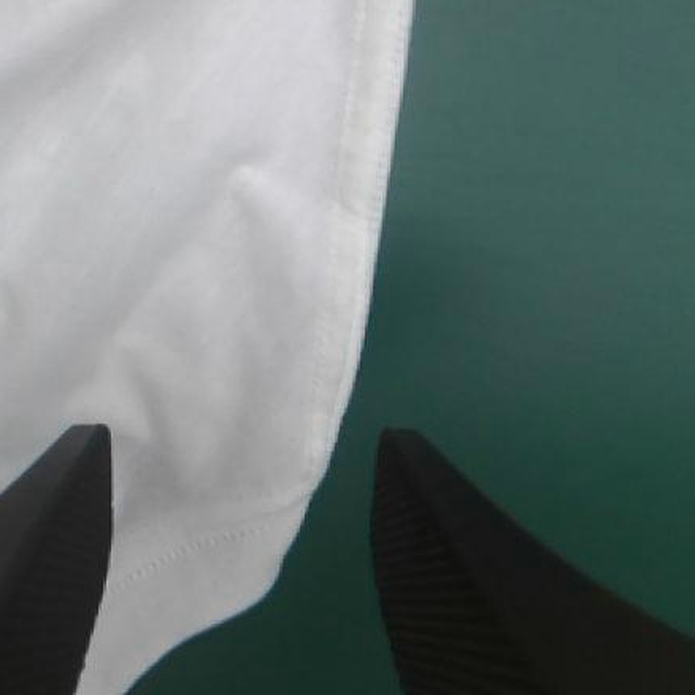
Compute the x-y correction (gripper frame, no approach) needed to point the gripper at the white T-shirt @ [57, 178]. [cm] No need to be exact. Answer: left: 4 and up: 4
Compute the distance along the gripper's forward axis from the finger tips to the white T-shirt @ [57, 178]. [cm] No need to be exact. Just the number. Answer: 5
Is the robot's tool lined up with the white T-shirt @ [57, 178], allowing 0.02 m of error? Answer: no
